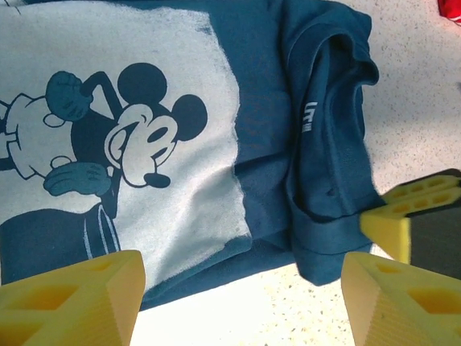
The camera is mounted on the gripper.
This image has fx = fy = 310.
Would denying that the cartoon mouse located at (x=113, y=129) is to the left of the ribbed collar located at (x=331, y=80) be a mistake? yes
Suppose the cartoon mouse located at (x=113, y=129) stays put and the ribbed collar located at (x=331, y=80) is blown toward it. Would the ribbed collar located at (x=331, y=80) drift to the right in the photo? no
